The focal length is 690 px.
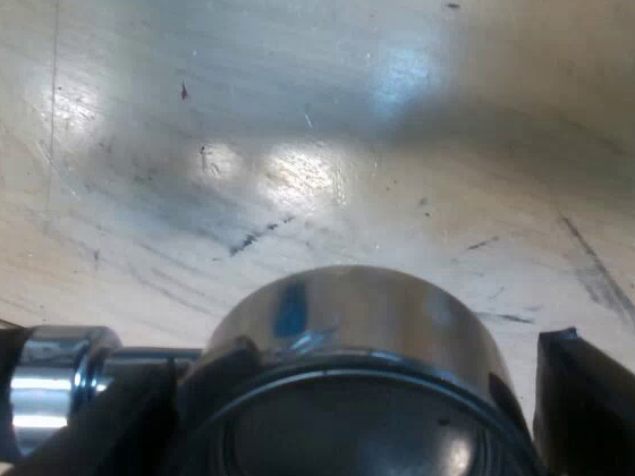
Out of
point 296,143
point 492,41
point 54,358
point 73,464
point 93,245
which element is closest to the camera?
point 73,464

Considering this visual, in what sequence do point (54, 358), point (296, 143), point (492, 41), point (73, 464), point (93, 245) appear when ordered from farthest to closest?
point (93, 245) → point (296, 143) → point (492, 41) → point (54, 358) → point (73, 464)

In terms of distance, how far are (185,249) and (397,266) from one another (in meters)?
0.088

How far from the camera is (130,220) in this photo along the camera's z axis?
0.288 meters

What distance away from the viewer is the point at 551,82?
23.2cm

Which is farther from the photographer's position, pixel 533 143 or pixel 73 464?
pixel 533 143

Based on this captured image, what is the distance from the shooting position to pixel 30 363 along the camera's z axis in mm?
134

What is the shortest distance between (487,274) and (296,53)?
107 millimetres

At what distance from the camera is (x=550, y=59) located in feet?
0.755

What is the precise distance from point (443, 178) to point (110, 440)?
18.9cm

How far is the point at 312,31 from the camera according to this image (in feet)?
0.809

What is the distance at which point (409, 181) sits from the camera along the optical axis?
25.4 centimetres

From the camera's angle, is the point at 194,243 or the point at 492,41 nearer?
the point at 492,41

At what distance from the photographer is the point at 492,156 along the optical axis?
0.244 m

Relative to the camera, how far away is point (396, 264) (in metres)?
0.265

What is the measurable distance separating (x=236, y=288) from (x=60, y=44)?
0.116 metres

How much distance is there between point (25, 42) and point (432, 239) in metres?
0.175

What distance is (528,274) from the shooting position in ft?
0.832

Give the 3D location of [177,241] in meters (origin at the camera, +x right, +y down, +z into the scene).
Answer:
(-0.057, 0.002, 0.286)

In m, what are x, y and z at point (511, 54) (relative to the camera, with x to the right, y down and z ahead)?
(0.065, -0.062, 0.233)

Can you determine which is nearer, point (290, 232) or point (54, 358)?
point (54, 358)

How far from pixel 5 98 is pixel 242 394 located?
0.768 ft

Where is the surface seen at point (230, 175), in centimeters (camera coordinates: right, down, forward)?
(-3.4, -2.5, 27.1)
